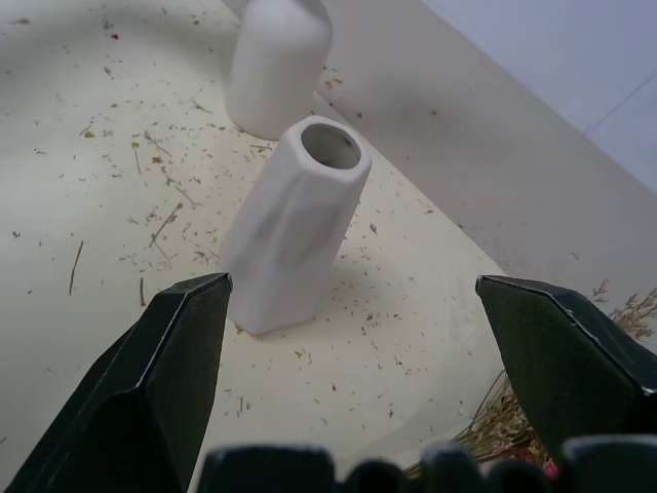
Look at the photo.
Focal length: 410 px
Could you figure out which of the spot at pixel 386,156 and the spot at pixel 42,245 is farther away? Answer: the spot at pixel 386,156
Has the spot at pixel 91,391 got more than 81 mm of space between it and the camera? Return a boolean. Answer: false
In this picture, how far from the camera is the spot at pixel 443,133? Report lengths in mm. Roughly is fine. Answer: approx. 495 mm
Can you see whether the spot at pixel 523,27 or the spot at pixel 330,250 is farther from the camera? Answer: the spot at pixel 523,27
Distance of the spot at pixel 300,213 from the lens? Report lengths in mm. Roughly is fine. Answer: approx. 187 mm
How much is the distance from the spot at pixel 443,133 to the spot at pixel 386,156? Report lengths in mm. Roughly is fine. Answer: approx. 112 mm
